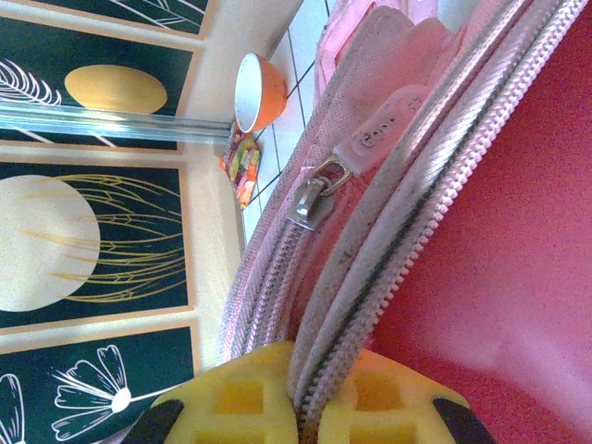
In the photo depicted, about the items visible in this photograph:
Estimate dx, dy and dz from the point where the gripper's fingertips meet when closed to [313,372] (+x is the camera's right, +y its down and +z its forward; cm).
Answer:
(0.1, -0.8, -2.6)

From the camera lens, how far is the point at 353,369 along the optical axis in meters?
0.073

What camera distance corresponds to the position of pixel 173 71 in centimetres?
67.3

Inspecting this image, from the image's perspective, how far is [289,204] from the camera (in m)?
0.093

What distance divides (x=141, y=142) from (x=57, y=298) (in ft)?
1.186

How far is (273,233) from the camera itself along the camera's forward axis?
9.3cm

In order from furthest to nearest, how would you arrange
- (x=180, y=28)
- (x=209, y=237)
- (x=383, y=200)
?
(x=209, y=237) > (x=180, y=28) > (x=383, y=200)

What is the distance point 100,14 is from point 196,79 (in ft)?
0.644

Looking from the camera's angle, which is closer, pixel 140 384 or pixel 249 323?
pixel 249 323

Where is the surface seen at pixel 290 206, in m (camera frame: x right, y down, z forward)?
(-0.001, -0.005, 0.092)

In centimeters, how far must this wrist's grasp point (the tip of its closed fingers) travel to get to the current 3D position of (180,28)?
62.5

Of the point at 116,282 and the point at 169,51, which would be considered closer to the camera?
the point at 169,51

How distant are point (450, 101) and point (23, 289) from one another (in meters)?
0.789

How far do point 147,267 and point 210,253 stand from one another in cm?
13.3

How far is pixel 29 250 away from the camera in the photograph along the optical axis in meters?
0.666

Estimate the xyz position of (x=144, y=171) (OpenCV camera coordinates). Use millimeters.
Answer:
(-331, -119, 798)

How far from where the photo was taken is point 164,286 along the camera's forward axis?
29.62 inches

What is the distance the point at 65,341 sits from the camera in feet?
2.147

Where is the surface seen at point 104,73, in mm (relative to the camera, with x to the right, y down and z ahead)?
(-344, -274, 652)

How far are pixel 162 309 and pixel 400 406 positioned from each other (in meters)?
0.749

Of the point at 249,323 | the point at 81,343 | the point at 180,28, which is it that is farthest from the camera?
the point at 81,343

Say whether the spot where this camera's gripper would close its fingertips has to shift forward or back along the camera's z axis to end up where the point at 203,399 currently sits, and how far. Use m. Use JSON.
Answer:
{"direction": "back", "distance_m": 0.029}

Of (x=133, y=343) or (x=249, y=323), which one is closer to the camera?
(x=249, y=323)

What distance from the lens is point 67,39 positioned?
1.863ft

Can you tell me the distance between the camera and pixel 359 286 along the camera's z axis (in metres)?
0.065

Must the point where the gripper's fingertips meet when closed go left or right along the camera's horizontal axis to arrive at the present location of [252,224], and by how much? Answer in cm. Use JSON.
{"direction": "left", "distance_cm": 8.8}
